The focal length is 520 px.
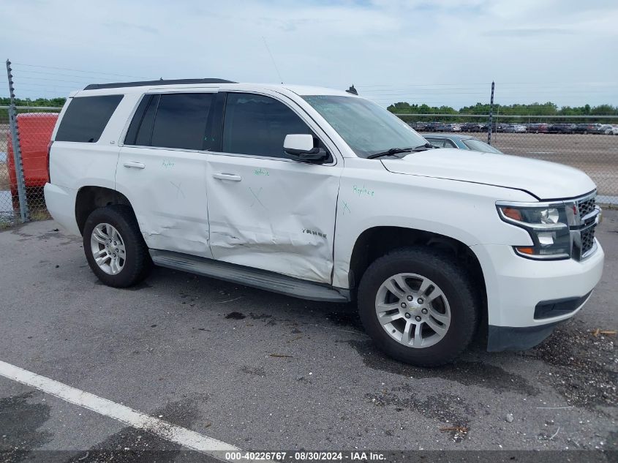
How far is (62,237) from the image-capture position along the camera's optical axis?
791 centimetres

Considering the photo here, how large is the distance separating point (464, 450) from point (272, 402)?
120 centimetres

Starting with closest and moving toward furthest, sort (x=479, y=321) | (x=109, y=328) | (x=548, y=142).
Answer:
(x=479, y=321), (x=109, y=328), (x=548, y=142)

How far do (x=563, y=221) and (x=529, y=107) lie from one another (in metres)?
13.2

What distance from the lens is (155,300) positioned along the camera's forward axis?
17.2 ft

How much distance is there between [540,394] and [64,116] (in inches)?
209

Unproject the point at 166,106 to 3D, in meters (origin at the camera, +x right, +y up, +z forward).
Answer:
(-1.36, 1.20, 5.02)

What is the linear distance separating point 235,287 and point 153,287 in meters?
0.88

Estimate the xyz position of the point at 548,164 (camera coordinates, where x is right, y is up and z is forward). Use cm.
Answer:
(188, 53, 411)

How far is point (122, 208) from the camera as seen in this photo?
538 cm

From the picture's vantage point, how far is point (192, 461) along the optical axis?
2.82m

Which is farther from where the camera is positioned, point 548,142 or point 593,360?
point 548,142

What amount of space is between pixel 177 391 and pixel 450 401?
5.90 ft

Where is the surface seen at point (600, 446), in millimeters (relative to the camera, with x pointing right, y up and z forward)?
(1616, -1194, 2914)

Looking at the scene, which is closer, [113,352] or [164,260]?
[113,352]

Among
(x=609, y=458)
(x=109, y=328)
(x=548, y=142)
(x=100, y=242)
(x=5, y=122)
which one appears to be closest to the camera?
(x=609, y=458)

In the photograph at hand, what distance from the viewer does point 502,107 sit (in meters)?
15.2

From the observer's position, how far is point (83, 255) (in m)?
6.86

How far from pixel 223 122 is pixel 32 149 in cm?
627

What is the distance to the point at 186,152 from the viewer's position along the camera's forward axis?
474 cm

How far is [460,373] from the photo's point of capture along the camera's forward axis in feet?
12.3

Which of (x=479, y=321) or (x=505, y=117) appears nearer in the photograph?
(x=479, y=321)

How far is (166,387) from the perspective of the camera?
3576 millimetres
